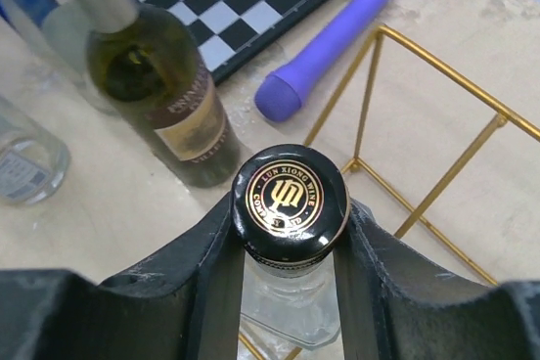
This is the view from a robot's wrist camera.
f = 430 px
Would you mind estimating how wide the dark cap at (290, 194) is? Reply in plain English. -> About 3.0 cm across.
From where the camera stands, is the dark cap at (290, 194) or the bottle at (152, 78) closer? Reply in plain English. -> Going with the dark cap.
